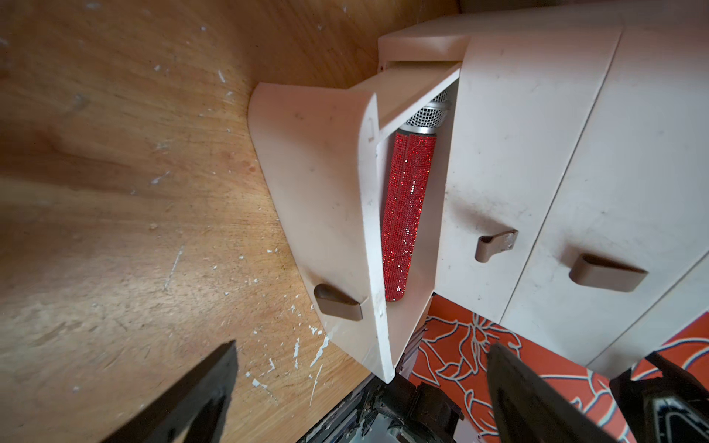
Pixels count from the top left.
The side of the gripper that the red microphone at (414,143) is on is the right.
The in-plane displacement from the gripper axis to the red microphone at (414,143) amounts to 5 cm right and 4 cm up.
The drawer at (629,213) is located 18 cm from the end effector's fingertips.
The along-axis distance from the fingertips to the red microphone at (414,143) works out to 16 cm.
